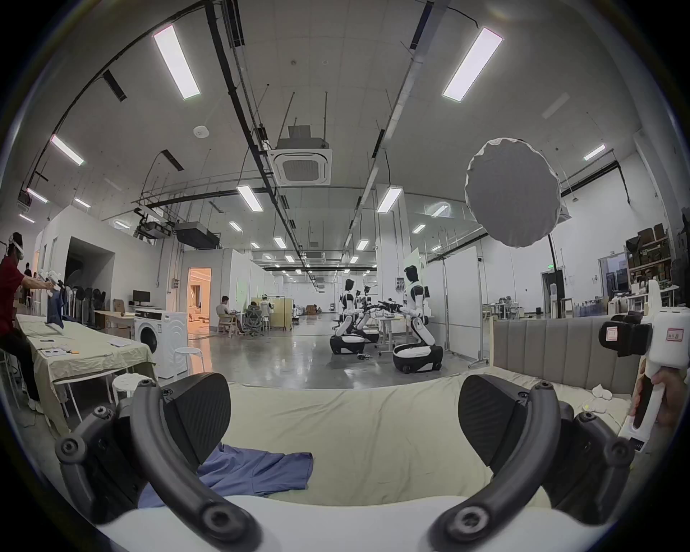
Depth of the surface at (369, 365) from the viewer, in centimetres? Digits only.

316

I want to know how far the surface at (481, 321) is from the surface at (353, 217). (Unit: centimetres) Digits only.

674

I need to know if the surface at (353, 217) is closer than 400 centimeters to the camera. Write 1 for yes and 0 for no.

0

Find the distance between the surface at (215, 317) and the camera. (Unit: centimetres) Digits only.

617

What's the depth of the surface at (442, 385) in this frame, in centimetres? Digits only.

103

Is the surface at (221, 169) nearer the camera than the surface at (481, 321) is? Write 1 for yes and 0 for no.

0

How far would I have to move to get from the surface at (488, 122) to the surface at (215, 317) in a straight line, in centimetres? Digits only.

1012

